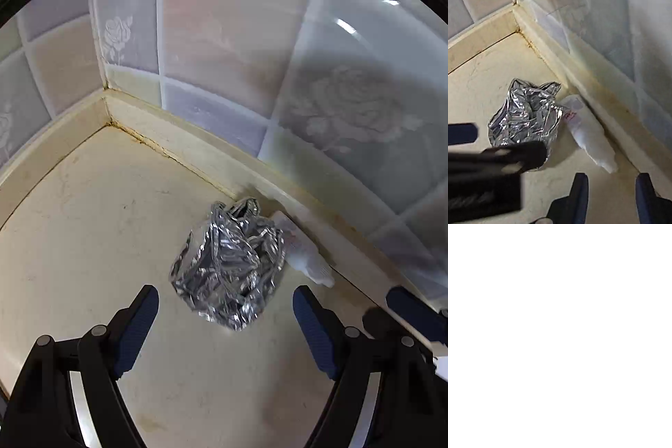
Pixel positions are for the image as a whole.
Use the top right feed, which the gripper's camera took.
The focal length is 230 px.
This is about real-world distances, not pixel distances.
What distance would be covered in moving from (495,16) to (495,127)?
22.3 centimetres

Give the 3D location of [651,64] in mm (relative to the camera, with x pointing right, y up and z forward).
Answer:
(41, 22, 99)

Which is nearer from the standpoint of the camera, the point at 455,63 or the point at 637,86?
the point at 637,86

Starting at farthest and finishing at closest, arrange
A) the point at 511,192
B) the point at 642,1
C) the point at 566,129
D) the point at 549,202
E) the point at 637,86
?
the point at 566,129, the point at 549,202, the point at 637,86, the point at 511,192, the point at 642,1

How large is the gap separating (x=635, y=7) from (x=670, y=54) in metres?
0.025

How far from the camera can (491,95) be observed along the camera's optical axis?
28.9 cm

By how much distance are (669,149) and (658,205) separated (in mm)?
54

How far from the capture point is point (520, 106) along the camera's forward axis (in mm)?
194

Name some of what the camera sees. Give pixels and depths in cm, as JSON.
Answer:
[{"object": "foil", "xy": [522, 119], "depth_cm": 19.1}, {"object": "tube", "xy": [589, 134], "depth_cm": 18.5}]

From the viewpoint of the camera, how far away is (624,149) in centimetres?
17.3

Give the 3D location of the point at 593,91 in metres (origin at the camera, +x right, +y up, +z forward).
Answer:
(0.026, 0.017, 0.184)

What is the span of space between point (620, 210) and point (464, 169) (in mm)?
119

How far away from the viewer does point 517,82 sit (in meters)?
0.201

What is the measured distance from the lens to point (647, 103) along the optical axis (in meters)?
0.124

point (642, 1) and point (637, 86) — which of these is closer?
point (642, 1)

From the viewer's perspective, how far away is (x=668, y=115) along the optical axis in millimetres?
109

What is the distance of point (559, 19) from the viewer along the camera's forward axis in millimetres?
193

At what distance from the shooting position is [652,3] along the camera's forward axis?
7.4cm
